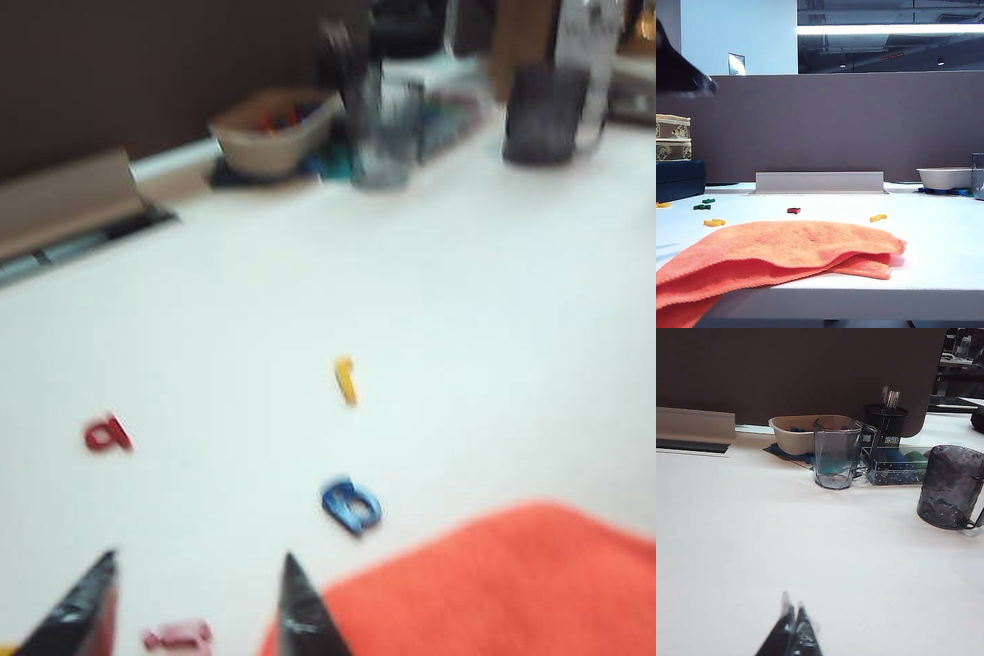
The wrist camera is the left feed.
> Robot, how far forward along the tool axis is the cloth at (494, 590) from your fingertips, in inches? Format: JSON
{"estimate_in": 4.3}
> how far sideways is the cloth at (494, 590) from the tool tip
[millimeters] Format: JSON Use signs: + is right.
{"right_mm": 105}
